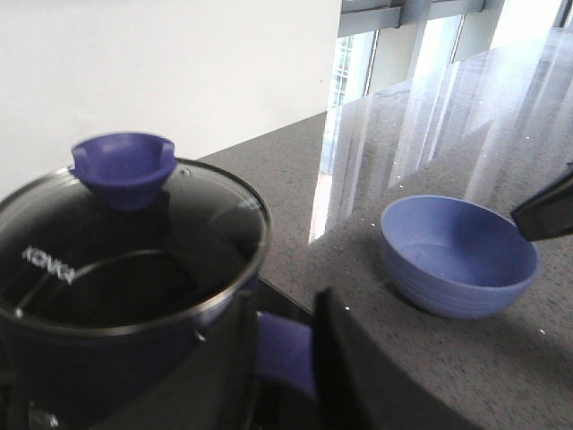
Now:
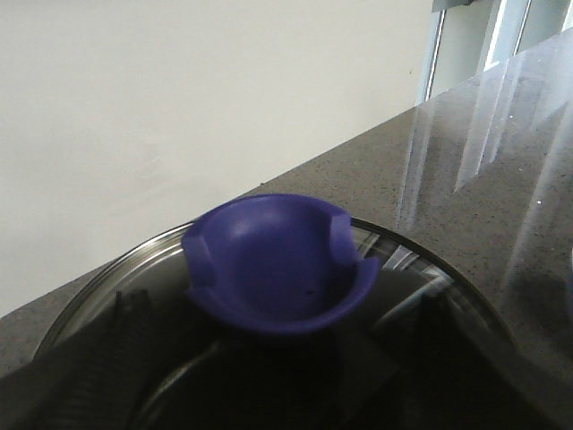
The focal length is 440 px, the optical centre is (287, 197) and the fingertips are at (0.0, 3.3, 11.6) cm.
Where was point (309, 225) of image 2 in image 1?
[148, 148]
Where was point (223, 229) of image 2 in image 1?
[97, 147]
